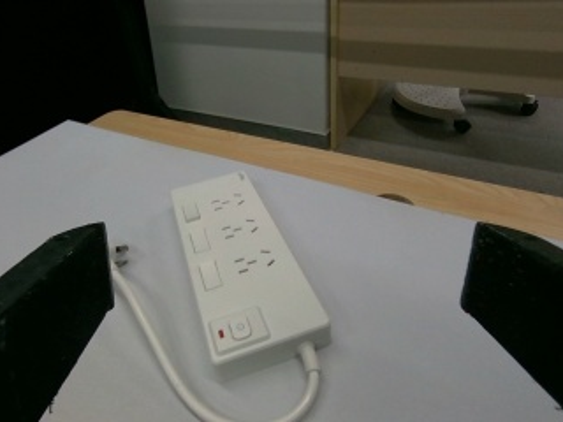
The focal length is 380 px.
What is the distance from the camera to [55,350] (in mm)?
68

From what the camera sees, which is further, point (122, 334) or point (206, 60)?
point (206, 60)

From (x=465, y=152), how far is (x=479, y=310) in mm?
1688

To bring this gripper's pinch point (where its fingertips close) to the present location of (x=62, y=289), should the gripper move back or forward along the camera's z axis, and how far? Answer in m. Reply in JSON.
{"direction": "back", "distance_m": 0.043}

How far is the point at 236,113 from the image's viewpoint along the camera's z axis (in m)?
1.806

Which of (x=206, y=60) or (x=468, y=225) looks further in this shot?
(x=206, y=60)

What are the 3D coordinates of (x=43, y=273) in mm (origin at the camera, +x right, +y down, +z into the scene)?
(-43, 11, 66)

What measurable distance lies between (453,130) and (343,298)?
165.2 centimetres

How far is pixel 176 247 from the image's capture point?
37.0 cm

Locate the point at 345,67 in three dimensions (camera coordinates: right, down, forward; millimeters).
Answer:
(241, -545, 1474)

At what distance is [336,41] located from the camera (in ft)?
4.637

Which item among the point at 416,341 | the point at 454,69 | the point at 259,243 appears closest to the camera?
the point at 416,341

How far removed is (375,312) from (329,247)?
0.255 feet

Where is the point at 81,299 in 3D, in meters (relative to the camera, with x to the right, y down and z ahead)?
(-0.042, 0.019, 0.076)

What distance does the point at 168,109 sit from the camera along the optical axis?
5.332 feet

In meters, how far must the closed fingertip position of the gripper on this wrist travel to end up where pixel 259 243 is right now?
0.220

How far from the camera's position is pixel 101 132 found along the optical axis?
586 millimetres

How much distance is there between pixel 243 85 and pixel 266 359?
158.3 cm

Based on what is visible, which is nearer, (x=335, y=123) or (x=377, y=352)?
(x=377, y=352)

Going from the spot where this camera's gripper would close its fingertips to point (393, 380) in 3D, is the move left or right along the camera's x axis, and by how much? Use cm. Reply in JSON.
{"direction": "right", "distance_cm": 7.3}

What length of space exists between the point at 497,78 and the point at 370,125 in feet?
2.062

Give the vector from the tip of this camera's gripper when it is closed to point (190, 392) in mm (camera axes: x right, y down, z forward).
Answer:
(-60, 115, 137)

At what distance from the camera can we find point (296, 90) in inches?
62.90

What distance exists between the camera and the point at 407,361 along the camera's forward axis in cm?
26.7

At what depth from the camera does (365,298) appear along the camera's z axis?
0.310 meters

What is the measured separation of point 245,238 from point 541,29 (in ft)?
4.112

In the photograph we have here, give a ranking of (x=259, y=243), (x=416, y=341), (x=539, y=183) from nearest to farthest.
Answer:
(x=416, y=341)
(x=259, y=243)
(x=539, y=183)
